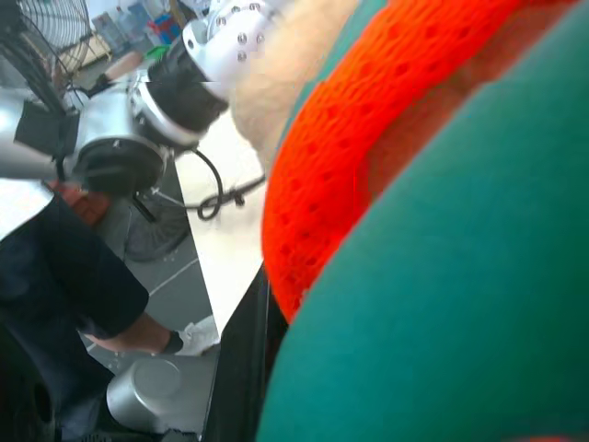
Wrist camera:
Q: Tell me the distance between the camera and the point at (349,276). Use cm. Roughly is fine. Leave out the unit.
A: 5
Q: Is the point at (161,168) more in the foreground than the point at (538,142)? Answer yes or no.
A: No.
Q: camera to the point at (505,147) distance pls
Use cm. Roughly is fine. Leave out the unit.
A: 5
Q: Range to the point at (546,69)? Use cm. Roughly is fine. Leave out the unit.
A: 5
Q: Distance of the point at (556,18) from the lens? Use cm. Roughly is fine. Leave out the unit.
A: 6
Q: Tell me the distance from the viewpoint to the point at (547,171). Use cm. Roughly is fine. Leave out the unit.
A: 5
